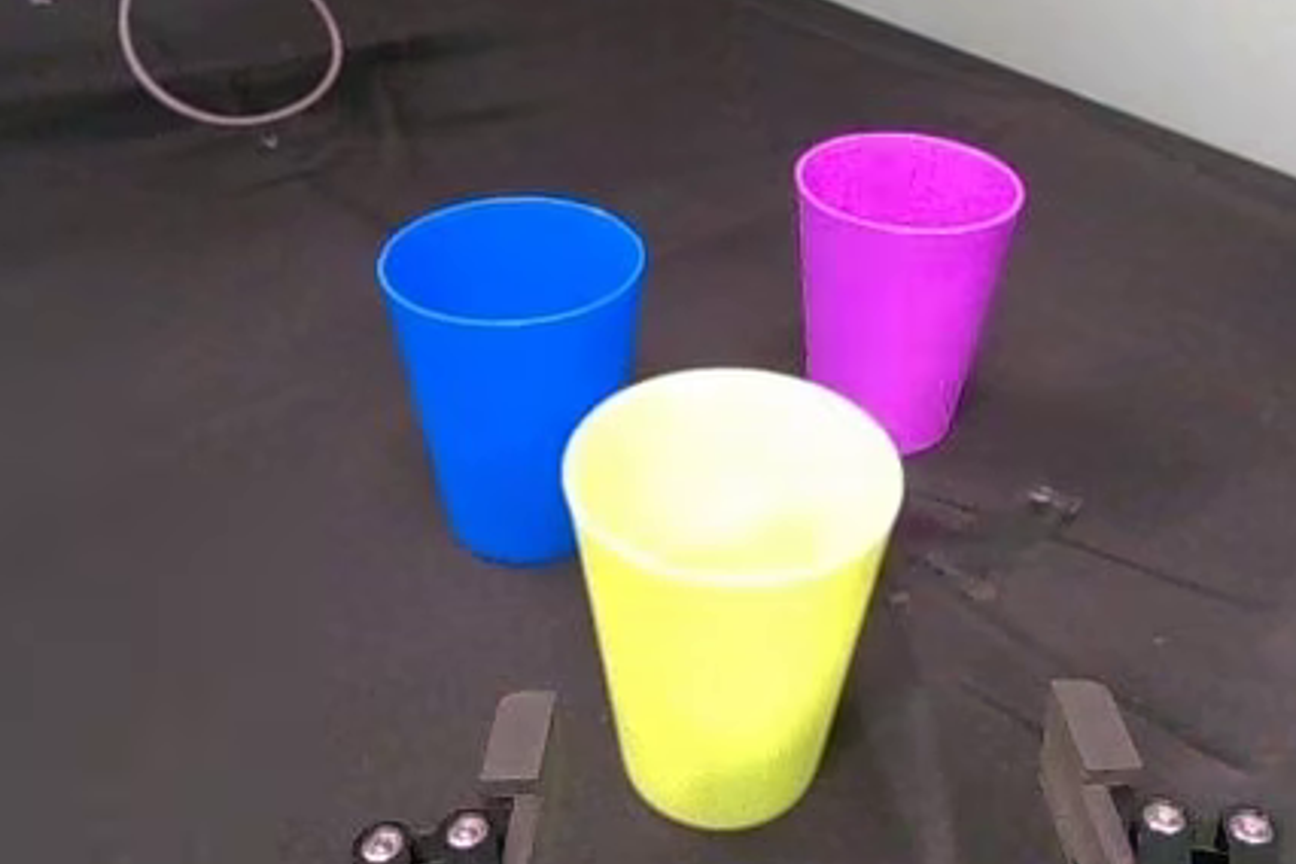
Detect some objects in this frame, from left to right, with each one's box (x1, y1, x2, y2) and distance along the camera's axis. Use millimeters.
blue cup: [377, 198, 645, 563]; 332 mm
yellow cup: [563, 368, 904, 831]; 257 mm
purple cup: [794, 134, 1025, 453]; 309 mm

